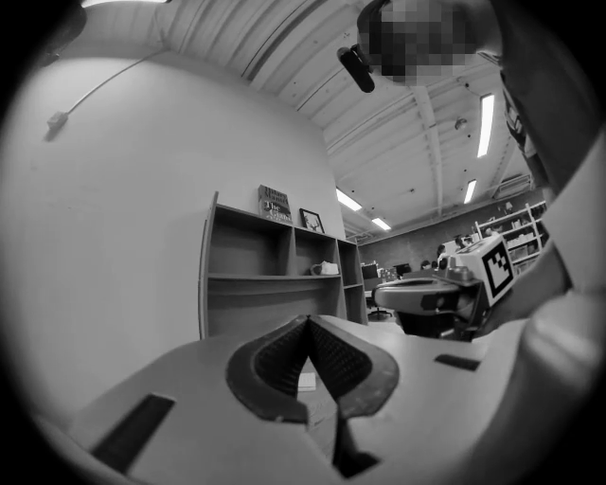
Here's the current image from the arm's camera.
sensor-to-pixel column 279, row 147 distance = 0.93m
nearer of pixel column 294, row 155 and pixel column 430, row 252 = Pixel column 294, row 155
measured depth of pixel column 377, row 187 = 2.86m
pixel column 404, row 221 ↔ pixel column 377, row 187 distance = 2.47m
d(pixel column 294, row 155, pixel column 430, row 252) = 5.27m
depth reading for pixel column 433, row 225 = 4.00m
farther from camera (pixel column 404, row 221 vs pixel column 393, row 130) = Pixel column 404, row 221
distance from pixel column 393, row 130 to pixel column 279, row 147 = 1.90m
